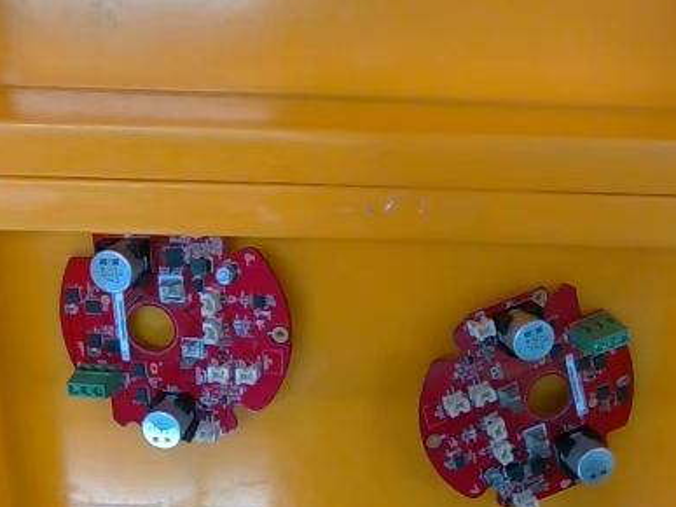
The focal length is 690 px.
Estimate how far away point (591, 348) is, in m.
0.259
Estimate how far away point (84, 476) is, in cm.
29.3
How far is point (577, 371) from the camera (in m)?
0.273
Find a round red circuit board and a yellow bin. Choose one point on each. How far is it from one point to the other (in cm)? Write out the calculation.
Round red circuit board: at (479, 418), depth ≈ 26.8 cm
Yellow bin: at (542, 14), depth ≈ 23.5 cm
Gap across the image ≈ 14.6 cm
Depth gap = 26.8 − 23.5 = 3.3 cm
Distance = √(gap across the image² + depth gap²) = √(14.6² + 3.3²) = 15.0 cm
